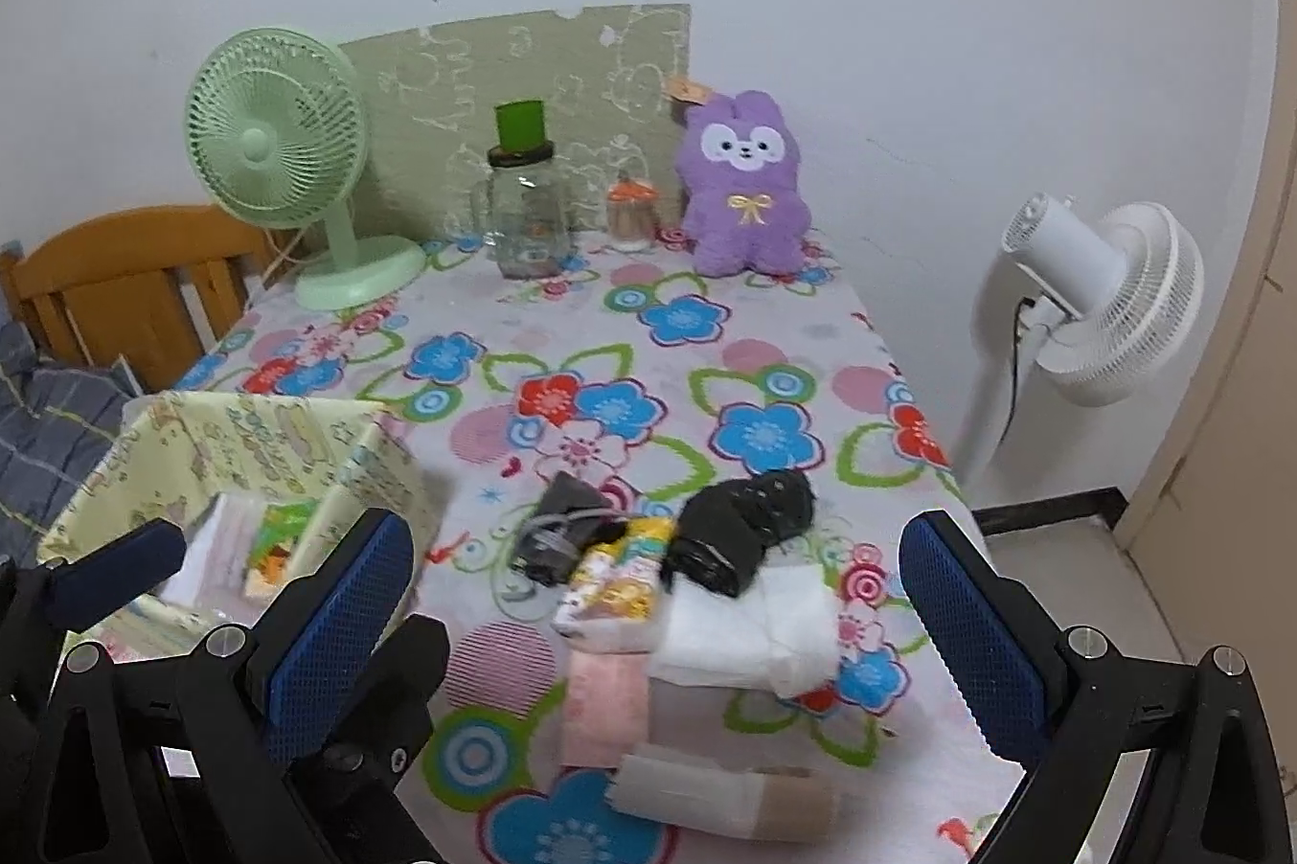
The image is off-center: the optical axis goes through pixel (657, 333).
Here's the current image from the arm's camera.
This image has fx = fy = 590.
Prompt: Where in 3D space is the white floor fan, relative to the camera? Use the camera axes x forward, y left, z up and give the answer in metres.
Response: (0.543, -0.555, 0.053)

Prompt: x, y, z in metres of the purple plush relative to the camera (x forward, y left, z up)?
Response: (0.594, -0.086, 0.191)

